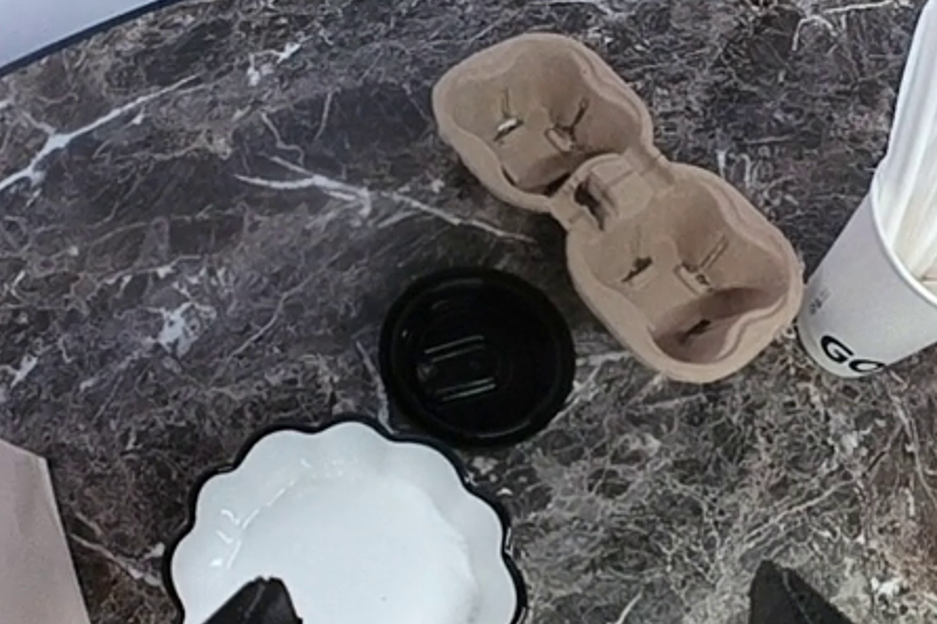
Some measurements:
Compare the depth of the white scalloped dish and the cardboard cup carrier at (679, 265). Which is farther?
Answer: The cardboard cup carrier is further.
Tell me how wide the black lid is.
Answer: About 8.8 cm across.
